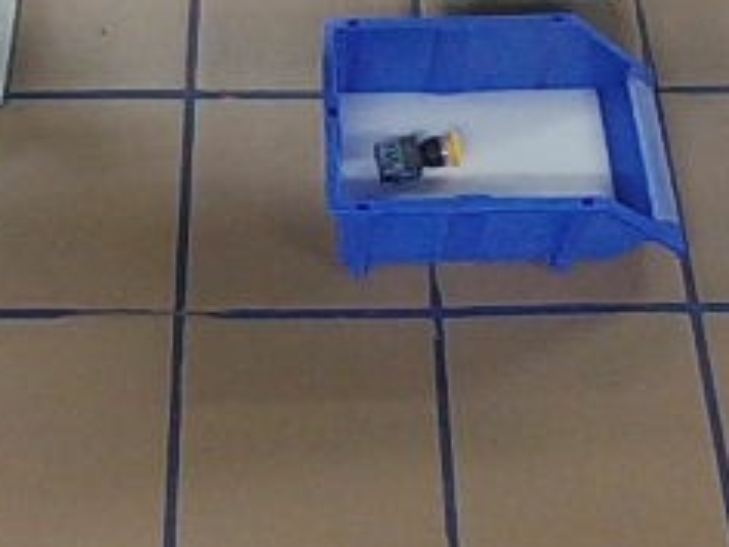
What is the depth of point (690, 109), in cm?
116.3
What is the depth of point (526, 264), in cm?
108.3
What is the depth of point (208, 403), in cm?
102.0
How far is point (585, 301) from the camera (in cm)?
106.2
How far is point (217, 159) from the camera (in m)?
1.146
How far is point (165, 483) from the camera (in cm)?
98.5
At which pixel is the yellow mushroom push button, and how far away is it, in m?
(400, 159), 1.079 m
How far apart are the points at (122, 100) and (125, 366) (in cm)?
28.7
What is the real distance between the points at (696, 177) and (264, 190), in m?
0.427
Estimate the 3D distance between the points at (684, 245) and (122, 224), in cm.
53.8
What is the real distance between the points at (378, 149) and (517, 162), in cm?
13.6
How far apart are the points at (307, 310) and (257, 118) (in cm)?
21.3
